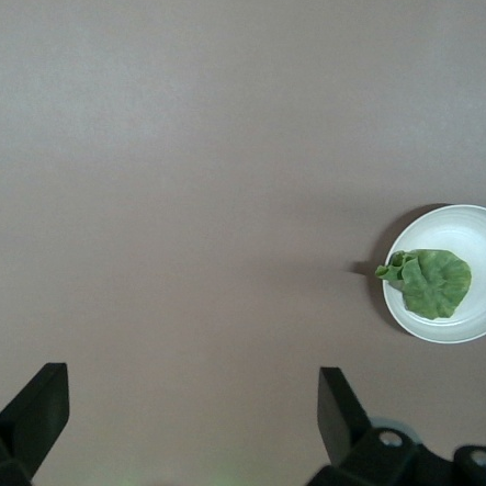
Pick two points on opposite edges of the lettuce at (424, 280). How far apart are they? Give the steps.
Real size ≈ 9.2 cm
Edge pixels: (404, 301), (453, 253)
Size in the image = √((453 - 404)² + (301 - 253)²) = 69 px
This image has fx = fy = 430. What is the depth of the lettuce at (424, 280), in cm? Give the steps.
Distance = focal length · real size / size in the image = 430 · 9.2 / 69 = 57.3 cm
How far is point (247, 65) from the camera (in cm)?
54.9
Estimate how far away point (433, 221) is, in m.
0.57
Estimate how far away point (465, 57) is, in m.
0.54
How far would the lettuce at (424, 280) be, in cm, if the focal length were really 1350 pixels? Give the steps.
Distance = focal length · real size / size in the image = 1350 · 9.2 / 69 = 180.0 cm
